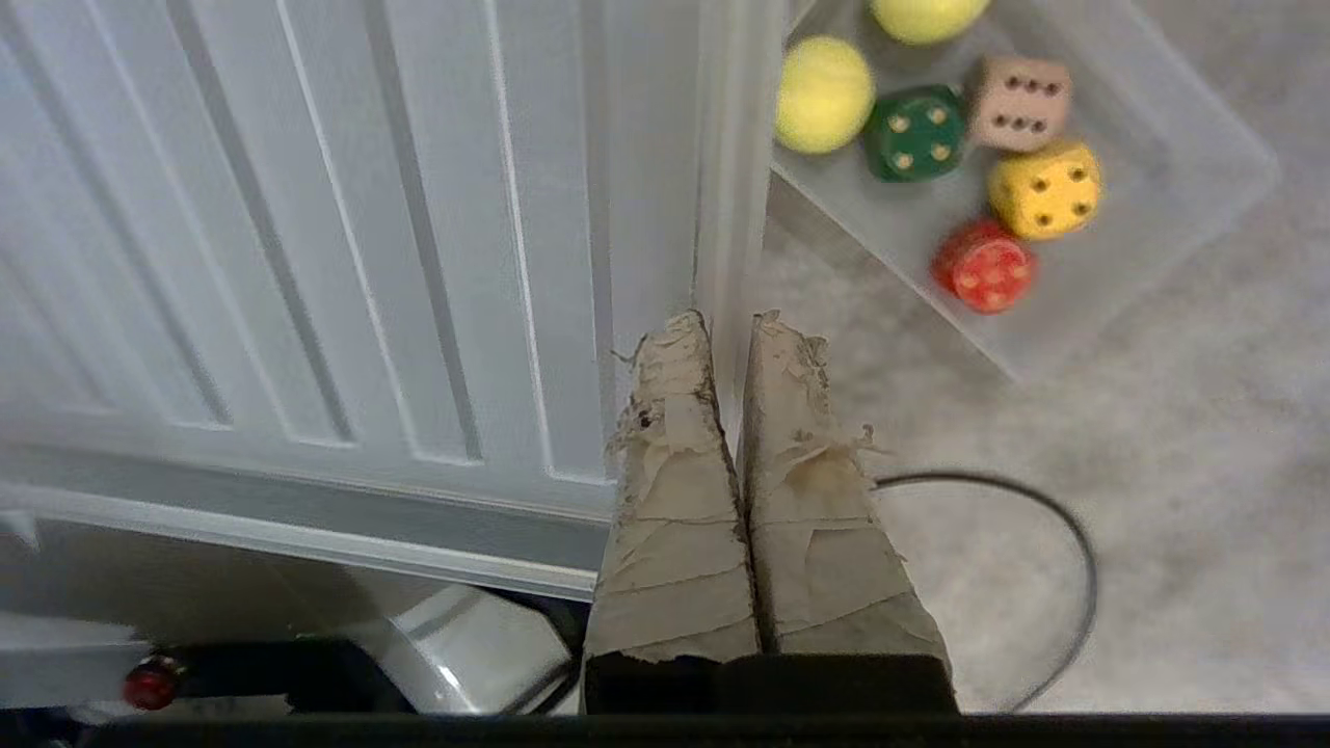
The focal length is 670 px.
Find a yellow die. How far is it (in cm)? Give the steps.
Location: (1045, 191)
Edge pixels: (1035, 153), (1060, 237)
Size in pixels = √((1060 - 1035)² + (237 - 153)²) = 88 px
Actual size ≈ 5.4 cm
Distance from the camera = focal length · actual size / size in pixels = 670 · 5.4 / 88 = 41.1 cm
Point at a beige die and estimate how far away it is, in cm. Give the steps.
Location: (1017, 105)
Edge pixels: (967, 101), (1069, 107)
Size in pixels = √((1069 - 967)² + (107 - 101)²) = 102 px
Actual size ≈ 5.6 cm
Distance from the camera = focal length · actual size / size in pixels = 670 · 5.6 / 102 = 36.8 cm
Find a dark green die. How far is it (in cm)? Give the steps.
Location: (916, 133)
Edge pixels: (862, 142), (966, 127)
Size in pixels = √((966 - 862)² + (142 - 127)²) = 105 px
Actual size ≈ 5.8 cm
Distance from the camera = focal length · actual size / size in pixels = 670 · 5.8 / 105 = 37.0 cm
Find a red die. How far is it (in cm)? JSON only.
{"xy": [984, 267], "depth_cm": 41.9}
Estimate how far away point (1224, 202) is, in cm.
38.5
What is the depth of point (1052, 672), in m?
0.618
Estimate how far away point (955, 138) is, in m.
0.386
